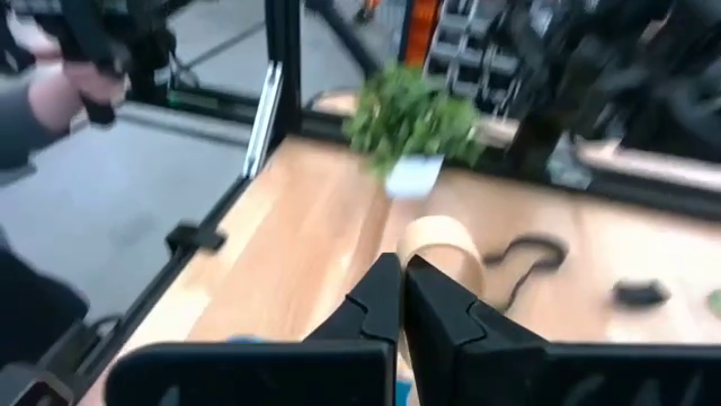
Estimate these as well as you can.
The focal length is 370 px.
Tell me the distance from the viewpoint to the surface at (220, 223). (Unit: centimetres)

41

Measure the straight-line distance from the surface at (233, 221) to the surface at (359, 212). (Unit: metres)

0.15

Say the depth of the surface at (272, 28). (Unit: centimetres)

45

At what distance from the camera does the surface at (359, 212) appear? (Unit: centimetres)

45

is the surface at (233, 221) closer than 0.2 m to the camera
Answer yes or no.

no

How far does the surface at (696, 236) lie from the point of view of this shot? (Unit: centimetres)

46

